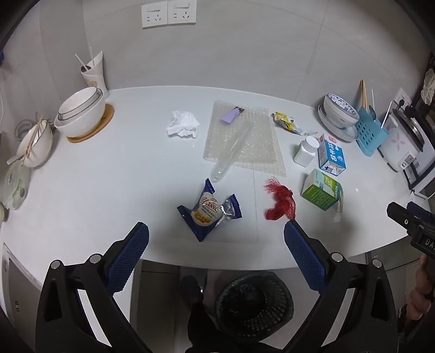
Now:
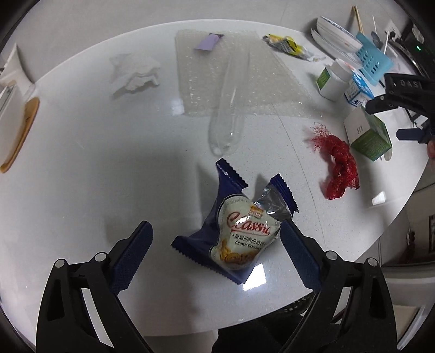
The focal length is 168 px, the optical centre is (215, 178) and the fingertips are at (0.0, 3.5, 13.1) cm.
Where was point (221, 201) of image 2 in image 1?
[202, 193]
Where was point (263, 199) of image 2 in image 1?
[224, 204]
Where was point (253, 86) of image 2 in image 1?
[246, 149]
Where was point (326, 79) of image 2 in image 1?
[298, 150]
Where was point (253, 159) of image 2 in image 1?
[227, 187]
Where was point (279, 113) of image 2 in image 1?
[254, 169]
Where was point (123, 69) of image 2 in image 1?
[178, 121]
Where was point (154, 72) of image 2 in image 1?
[195, 129]
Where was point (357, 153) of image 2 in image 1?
[307, 202]
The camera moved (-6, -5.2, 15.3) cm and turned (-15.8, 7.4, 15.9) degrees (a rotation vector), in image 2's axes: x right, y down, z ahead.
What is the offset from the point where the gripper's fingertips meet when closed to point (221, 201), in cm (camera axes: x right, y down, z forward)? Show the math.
In image 1: (202, 193)
Lens distortion: small
Corrected for the turn = (202, 193) rotated by (15.8, -7.4, -15.9) degrees = (178, 153)
Parallax in y = 153 − 201 = -48 px
Pixels from centre = 153 − 178 = -25 px
Depth = (focal length × move down − pixels from centre × move ahead) / parallax = (168 × (-5.2) − (-25) × 15.3) / (-48) = (-873.6 − (-382.5)) / (-48) = -491.1 / (-48) = 10.2 cm
Right of the camera = (x − centre x) × depth / focal length = (221 − 215) × 10.2 / 168 = 0.4 cm
Down from the camera = (y − centre y) × depth / focal length = (201 − 178) × 10.2 / 168 = 1.4 cm
From the fingertips = (right, down, depth) − fingertips = (0.4, 1.4, 10.2) − (0.0, 3.5, 13.1) = (0.4, -2.1, -2.9) cm
Between the fingers? no
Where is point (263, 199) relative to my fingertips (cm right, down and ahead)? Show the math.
In image 1: (224, 204)
Lens distortion: small
Corrected for the turn = (224, 204) rotated by (15.8, -7.4, -15.9) degrees = (203, 157)
Parallax in x = 203 − 263 = -60 px
Pixels from centre = 203 − 215 = -12 px
Depth = (focal length × move right − pixels from centre × move ahead) / parallax = (168 × (-6) − (-12) × 15.3) / (-60) = (-1008 − (-183.6)) / (-60) = -824.4 / (-60) = 13.7 cm
Right of the camera = (x − centre x) × depth / focal length = (263 − 215) × 13.7 / 168 = 3.9 cm
Down from the camera = (y − centre y) × depth / focal length = (199 − 178) × 13.7 / 168 = 1.7 cm
From the fingertips = (right, down, depth) − fingertips = (3.9, 1.7, 13.7) − (0.0, 3.5, 13.1) = (3.9, -1.8, 0.6) cm
Between the fingers? maybe
